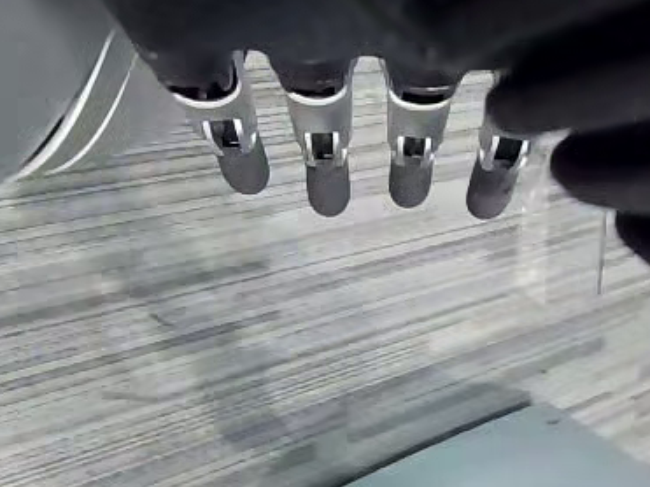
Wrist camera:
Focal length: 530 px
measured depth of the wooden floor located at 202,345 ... 0.662 m
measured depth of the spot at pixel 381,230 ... 0.684 m
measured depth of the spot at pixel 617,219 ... 0.075 m
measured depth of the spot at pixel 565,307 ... 0.816 m
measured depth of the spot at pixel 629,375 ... 0.915 m
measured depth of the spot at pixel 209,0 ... 0.085 m
